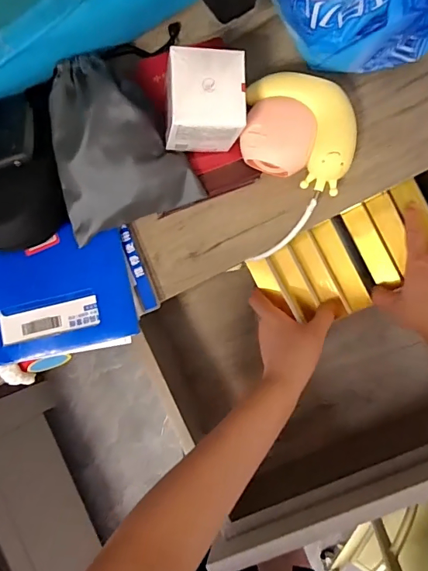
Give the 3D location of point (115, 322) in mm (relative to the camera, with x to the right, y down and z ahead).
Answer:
(-106, 39, 468)

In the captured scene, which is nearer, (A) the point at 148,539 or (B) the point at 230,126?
(A) the point at 148,539

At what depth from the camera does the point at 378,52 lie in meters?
0.413

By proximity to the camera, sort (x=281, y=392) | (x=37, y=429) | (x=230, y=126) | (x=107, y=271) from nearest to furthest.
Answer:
(x=230, y=126), (x=281, y=392), (x=107, y=271), (x=37, y=429)

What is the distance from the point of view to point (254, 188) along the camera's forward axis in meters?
0.463

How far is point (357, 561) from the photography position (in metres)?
1.049

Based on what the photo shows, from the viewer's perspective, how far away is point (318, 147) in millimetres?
422

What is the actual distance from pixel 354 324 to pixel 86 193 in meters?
0.393

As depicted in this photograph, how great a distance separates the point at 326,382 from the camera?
605 millimetres

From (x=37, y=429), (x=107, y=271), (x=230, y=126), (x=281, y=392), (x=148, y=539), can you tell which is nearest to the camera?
(x=148, y=539)

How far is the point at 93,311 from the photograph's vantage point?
0.472 metres

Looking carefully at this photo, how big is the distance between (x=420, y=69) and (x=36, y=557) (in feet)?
3.651

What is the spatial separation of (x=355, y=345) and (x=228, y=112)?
37.2 centimetres

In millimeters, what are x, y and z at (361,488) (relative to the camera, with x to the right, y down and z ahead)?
(171, 235, 505)

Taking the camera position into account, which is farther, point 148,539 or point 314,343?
point 314,343

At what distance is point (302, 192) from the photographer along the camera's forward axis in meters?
0.439

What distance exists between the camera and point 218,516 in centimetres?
39.8

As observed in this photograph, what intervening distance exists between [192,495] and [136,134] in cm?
33.6

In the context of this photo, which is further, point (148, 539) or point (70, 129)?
point (70, 129)

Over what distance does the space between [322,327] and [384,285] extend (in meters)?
0.091

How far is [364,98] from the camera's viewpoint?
442 millimetres

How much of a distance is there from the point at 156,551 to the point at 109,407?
959 millimetres

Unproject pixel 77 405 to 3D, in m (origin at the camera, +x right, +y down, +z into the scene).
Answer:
(-0.390, 0.344, 1.251)
